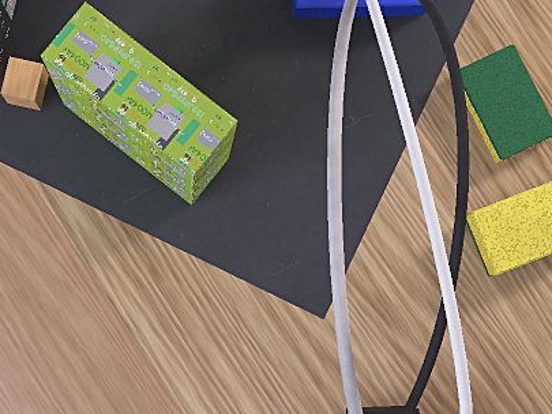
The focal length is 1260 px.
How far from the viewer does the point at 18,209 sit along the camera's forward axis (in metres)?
1.98

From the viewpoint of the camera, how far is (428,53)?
124.4 centimetres

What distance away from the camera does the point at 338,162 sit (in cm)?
101.9

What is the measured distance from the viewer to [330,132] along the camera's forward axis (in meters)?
1.03

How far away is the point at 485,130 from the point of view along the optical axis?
1217 millimetres

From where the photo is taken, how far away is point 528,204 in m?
1.20

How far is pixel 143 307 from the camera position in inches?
47.08

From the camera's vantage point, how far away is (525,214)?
1.20 metres

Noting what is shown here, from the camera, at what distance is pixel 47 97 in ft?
3.97
